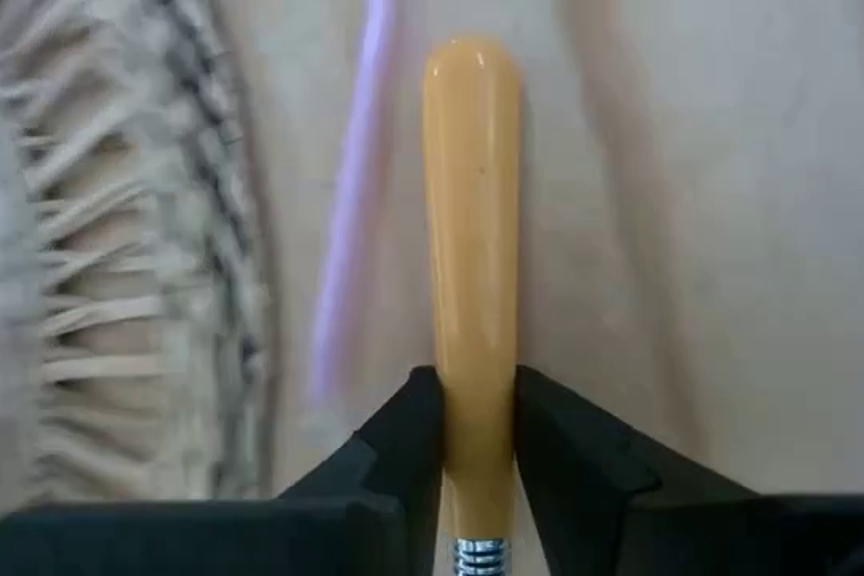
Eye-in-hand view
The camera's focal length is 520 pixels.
[INFO] measured fingertip distance to the yellow handle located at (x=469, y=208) (centimeters): 4.2
